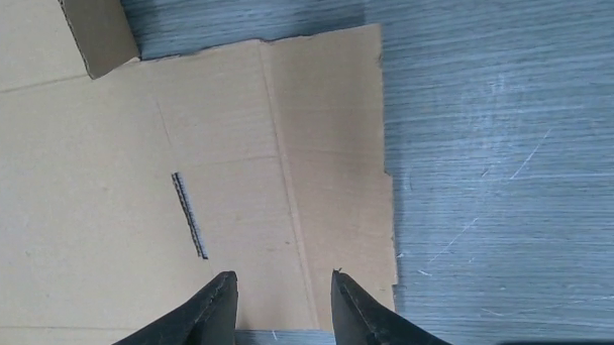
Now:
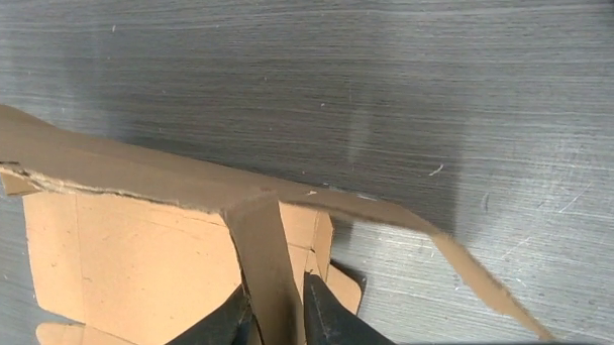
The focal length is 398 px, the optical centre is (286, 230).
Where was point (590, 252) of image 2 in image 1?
[557, 225]
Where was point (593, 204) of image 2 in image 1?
[554, 160]
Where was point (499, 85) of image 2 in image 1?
[395, 4]
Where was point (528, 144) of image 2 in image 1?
[454, 90]
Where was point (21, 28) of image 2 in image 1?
out of view
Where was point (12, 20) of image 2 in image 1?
out of view
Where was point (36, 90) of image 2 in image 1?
out of view
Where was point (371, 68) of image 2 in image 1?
[200, 11]
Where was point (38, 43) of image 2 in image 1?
out of view
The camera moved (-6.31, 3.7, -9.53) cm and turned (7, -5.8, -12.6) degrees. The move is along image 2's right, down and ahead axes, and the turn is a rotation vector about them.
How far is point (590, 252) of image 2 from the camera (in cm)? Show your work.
Match in image 1: (557, 225)
Lens distortion: small
With the camera's turn undone = (557, 225) rotated by (-7, 5.8, 12.6) degrees = (614, 345)
Shift in y = 345 − 252 = 93 px
Pixels from centre = 345 − 230 = 115 px
Depth = (focal length × move down − pixels from centre × move ahead) ÷ shift = (398 × 3.7 − 115 × (-9.53)) ÷ 93 = (1472.6 − (-1095.95)) ÷ 93 = 2568.55 ÷ 93 = 27.6 cm
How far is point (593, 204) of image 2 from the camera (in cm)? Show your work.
Match in image 1: (554, 160)
Lens distortion: small
With the camera's turn undone = (554, 160) rotated by (-7, 5.8, 12.6) degrees = (620, 274)
Shift in y = 274 − 204 = 70 px
Pixels from centre = 274 − 230 = 44 px
Depth = (focal length × move down − pixels from centre × move ahead) ÷ shift = (398 × 3.7 − 44 × (-9.53)) ÷ 70 = (1472.6 − (-419.32)) ÷ 70 = 1891.92 ÷ 70 = 27.0 cm
